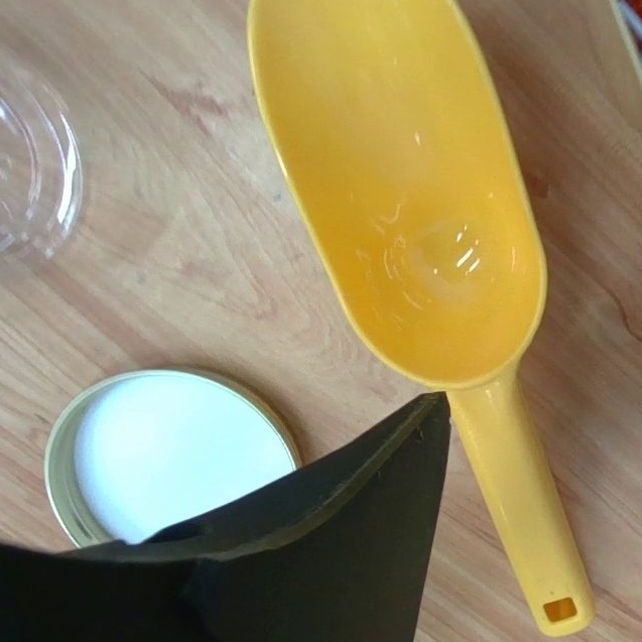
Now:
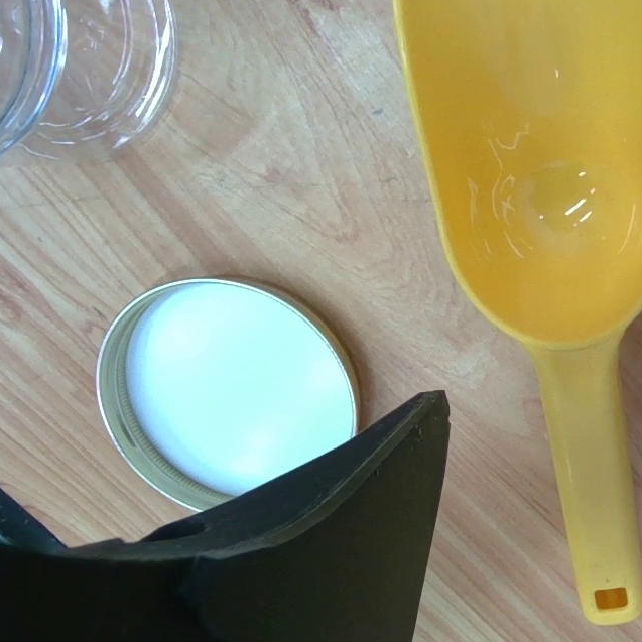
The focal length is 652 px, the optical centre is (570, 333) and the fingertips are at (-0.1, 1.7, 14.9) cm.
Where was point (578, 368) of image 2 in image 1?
[483, 402]
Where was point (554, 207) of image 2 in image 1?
[445, 260]
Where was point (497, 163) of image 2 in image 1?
[379, 230]
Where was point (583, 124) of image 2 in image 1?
[451, 186]
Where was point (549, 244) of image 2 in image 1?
[445, 294]
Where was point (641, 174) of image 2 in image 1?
[512, 219]
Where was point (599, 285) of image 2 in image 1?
[494, 324]
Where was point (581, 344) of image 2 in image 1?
[482, 380]
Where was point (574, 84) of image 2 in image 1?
[436, 152]
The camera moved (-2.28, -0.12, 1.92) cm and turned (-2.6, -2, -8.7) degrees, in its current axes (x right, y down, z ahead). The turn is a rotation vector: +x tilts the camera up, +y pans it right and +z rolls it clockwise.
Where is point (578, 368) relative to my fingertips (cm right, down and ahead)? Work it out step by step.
Same point in image 1: (483, 402)
Lens distortion: small
Corrected for the turn = (483, 402) rotated by (2.6, 2, 8.7) degrees = (499, 360)
Disparity in x = 499 − 578 = -79 px
Pixels from centre = 499 − 570 = -71 px
Depth = (focal length × move right − pixels from centre × move ahead) ÷ disparity = (652 × (-2.28) − (-71) × 1.92) ÷ (-79) = (-1486.56 − (-136.32)) ÷ (-79) = -1350.24 ÷ (-79) = 17.1 cm
Right of the camera = (x − centre x) × depth ÷ focal length = (578 − 570) × 17.1 ÷ 652 = 0.2 cm
Down from the camera = (y − centre y) × depth ÷ focal length = (368 − 333) × 17.1 ÷ 652 = 0.9 cm
From the fingertips = (right, down, depth) − fingertips = (0.2, 0.9, 17.1) − (-0.1, 1.7, 14.9) = (0.3, -0.8, 2.2) cm
Between the fingers? no
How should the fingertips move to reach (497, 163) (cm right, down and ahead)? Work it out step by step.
Same point in image 1: (379, 230)
Lens distortion: small
Corrected for the turn = (379, 230) rotated by (2.6, 2, 8.7) degrees = (422, 175)
Disparity in x = 422 − 497 = -75 px
Pixels from centre = 422 − 570 = -148 px
Depth = (focal length × move right − pixels from centre × move ahead) ÷ disparity = (652 × (-2.28) − (-148) × 1.92) ÷ (-75) = (-1486.56 − (-284.16)) ÷ (-75) = -1202.4 ÷ (-75) = 16.0 cm
Right of the camera = (x − centre x) × depth ÷ focal length = (497 − 570) × 16.0 ÷ 652 = -1.8 cm
Down from the camera = (y − centre y) × depth ÷ focal length = (163 − 333) × 16.0 ÷ 652 = -4.2 cm
From the fingertips = (right, down, depth) − fingertips = (-1.8, -4.2, 16.0) − (-0.1, 1.7, 14.9) = (-1.7, -5.9, 1.1) cm
Between the fingers? no
